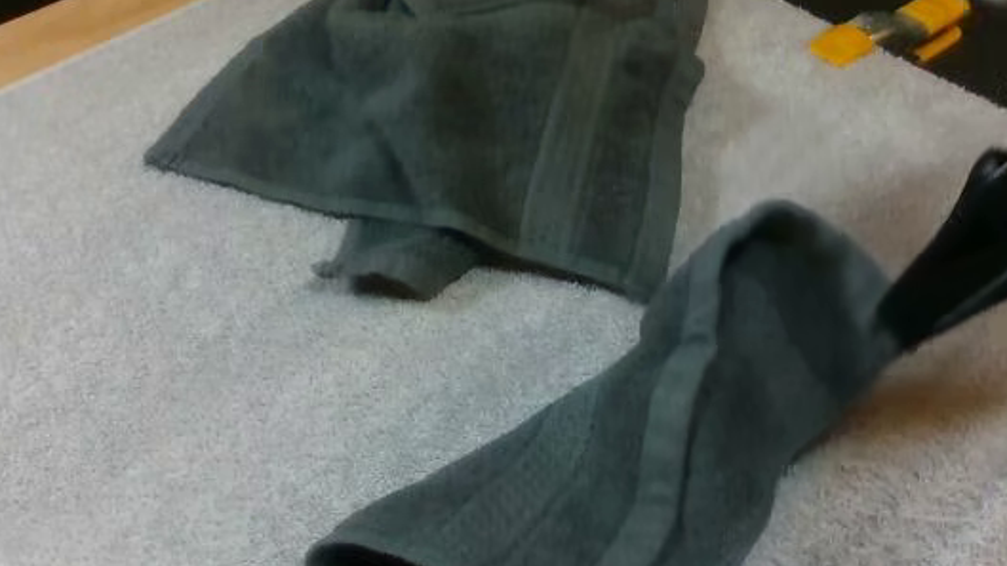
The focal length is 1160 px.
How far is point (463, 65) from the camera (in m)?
0.544
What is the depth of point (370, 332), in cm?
50.1
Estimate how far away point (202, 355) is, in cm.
48.4
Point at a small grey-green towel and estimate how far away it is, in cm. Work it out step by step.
Location: (480, 121)
Edge pixels: (168, 131), (680, 140)
Apparent span = √((680 − 168)² + (140 − 131)²) = 512 px
Actual span ≈ 24.8 cm
Distance = focal length × actual span / apparent span = 1160 × 24.8 / 512 = 56.2 cm
